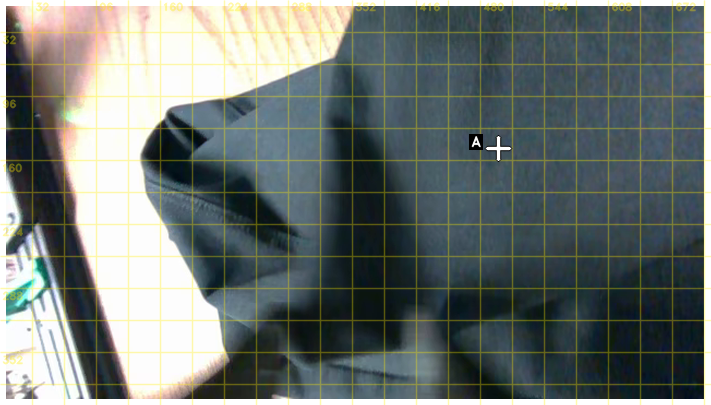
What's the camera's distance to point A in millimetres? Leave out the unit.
98
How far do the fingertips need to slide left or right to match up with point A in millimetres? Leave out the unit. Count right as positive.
41
